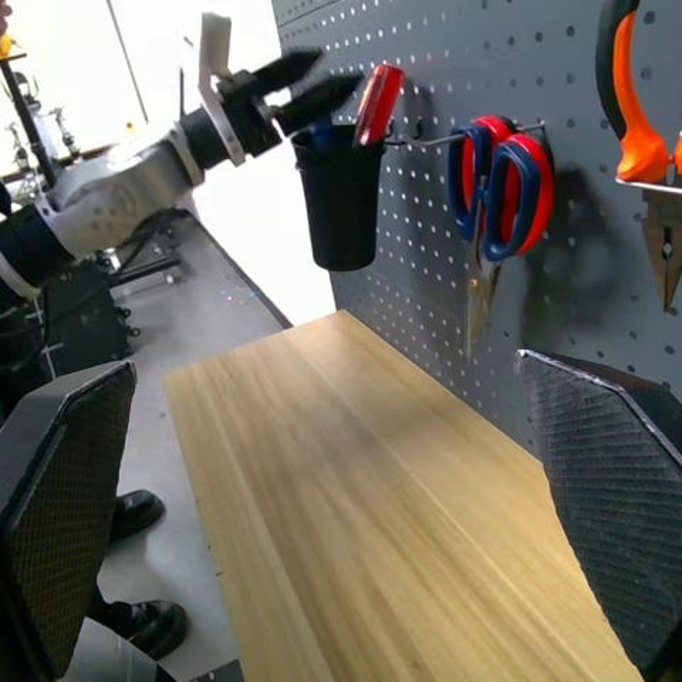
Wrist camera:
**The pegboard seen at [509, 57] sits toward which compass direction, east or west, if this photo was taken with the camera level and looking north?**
east

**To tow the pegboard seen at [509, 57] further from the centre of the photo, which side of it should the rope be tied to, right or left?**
right

